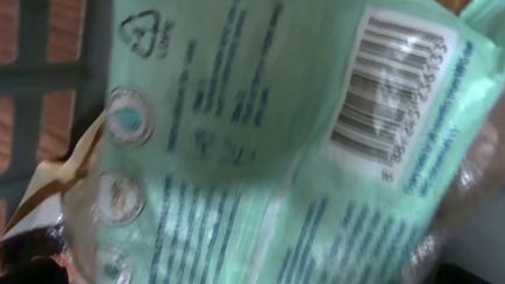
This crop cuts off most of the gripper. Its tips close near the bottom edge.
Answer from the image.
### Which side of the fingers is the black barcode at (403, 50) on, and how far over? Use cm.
2.9 cm to the right.

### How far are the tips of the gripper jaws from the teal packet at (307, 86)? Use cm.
5.3 cm.

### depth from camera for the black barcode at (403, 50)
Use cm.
6.6 cm.

